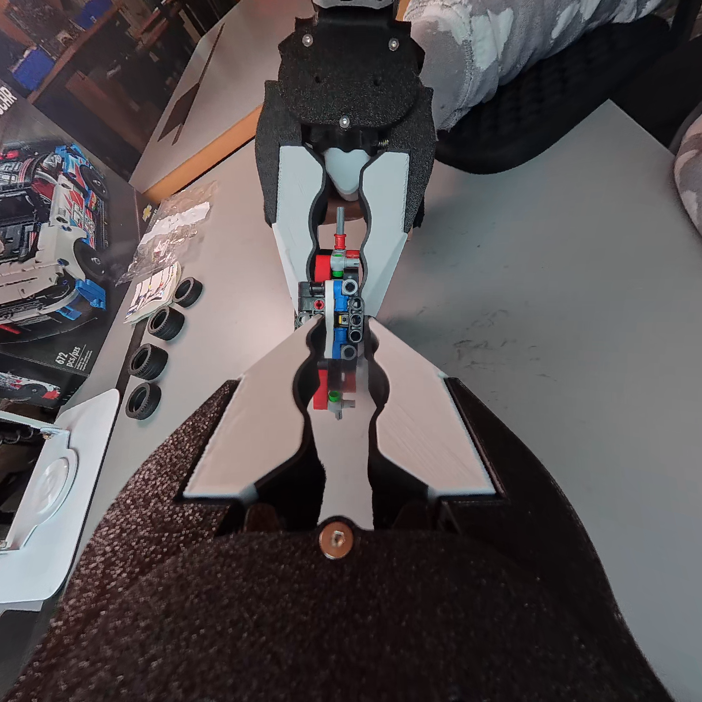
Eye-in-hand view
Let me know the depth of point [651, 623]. 5 in.
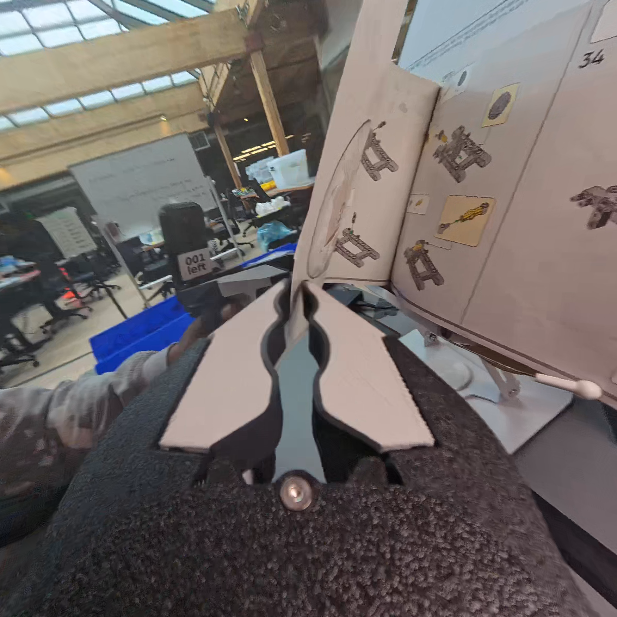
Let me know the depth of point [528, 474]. 11 in.
